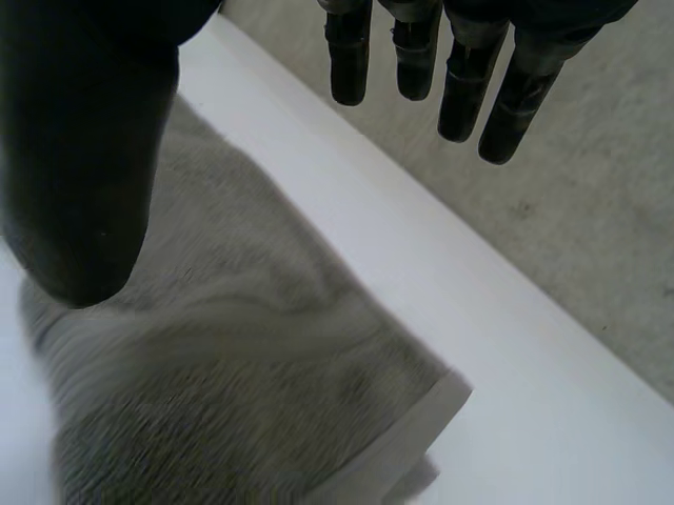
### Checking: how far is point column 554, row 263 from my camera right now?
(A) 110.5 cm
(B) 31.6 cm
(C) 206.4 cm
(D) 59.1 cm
D

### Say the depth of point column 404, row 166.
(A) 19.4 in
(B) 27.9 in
B

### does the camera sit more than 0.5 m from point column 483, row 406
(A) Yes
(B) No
B

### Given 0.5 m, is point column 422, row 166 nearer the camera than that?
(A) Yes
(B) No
B

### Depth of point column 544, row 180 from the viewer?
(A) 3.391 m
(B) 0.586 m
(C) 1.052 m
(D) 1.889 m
B

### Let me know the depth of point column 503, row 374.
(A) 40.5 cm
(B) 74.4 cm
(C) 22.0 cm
A

